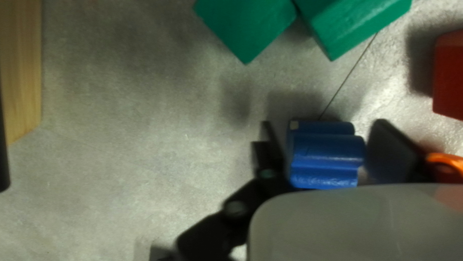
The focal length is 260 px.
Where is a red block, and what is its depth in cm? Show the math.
Pixel: (447, 106)
Edge pixels: (448, 33), (448, 116)
Apparent size = 116 - 33 = 83 px
Physical size ~ 4.5 cm
Distance = focal length * physical size / apparent size = 260 * 4.5 / 83 = 14.1 cm
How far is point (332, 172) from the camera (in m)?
0.154
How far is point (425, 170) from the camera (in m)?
0.117
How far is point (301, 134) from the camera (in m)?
0.154
